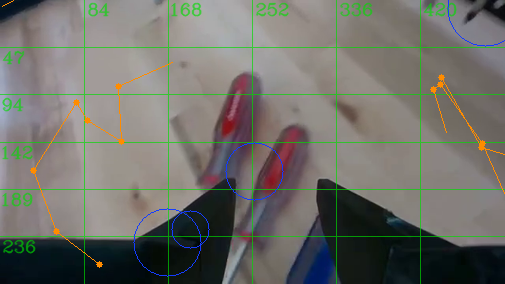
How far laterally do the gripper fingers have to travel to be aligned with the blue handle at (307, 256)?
2.1 cm to the right.
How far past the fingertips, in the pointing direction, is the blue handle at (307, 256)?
1.9 cm or so.
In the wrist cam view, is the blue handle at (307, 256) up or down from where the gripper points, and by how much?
5.8 cm down.
